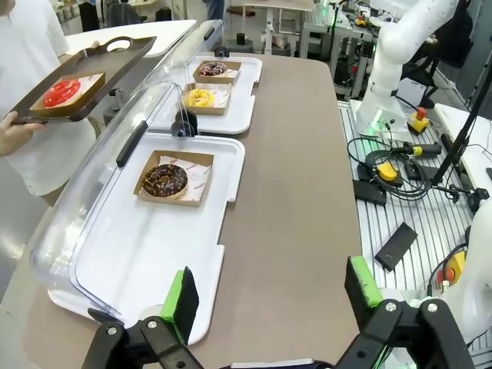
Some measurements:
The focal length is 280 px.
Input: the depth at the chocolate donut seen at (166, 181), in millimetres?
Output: It's 549mm away.
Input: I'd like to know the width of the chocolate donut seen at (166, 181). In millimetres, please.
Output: 91mm
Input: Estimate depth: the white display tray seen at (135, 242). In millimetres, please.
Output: 488mm or so.
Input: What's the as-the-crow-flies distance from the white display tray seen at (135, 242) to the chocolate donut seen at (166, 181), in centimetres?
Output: About 13.9cm, straight-line.
